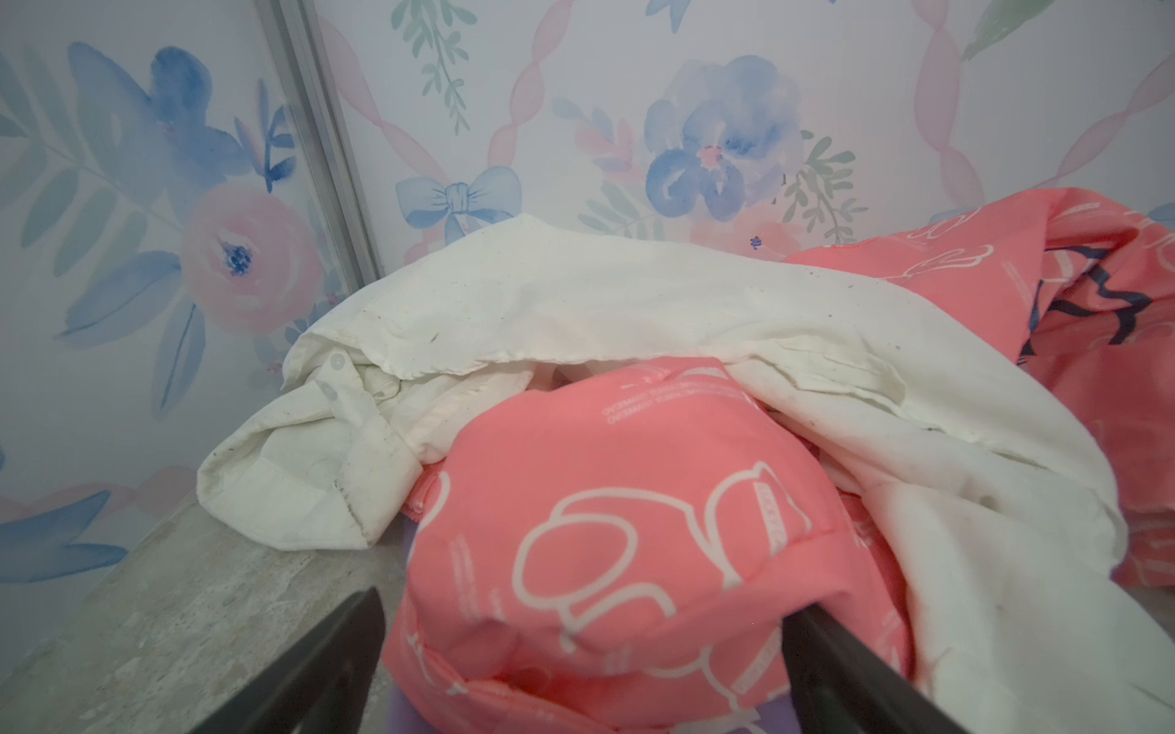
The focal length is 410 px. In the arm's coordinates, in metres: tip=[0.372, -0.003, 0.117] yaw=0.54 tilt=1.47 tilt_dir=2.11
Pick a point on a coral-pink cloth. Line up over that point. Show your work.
Coral-pink cloth: at (611, 508)
Spot straight below the gripper: (575, 613)
Offset right in the picture ≈ 0.008 m
Offset up in the picture ≈ 0.008 m
Picture right, in the arm's axes = (cos(yaw), sin(yaw)) = (cos(0.54), sin(0.54)) = (0.858, 0.514)
Picture up, in the arm's axes = (-sin(yaw), cos(yaw)) = (-0.514, 0.858)
Move = offset right × picture right + offset up × picture up = 0.008 × (0.858, 0.514) + 0.008 × (-0.514, 0.858) = (0.003, 0.011) m
Target = tip + move = (0.372, -0.003) + (0.003, 0.011) = (0.375, 0.008) m
Length of the move = √(0.003² + 0.011²) = 0.011 m
Lined up already (within 0.02 m)? 0.011 < 0.02, so yes
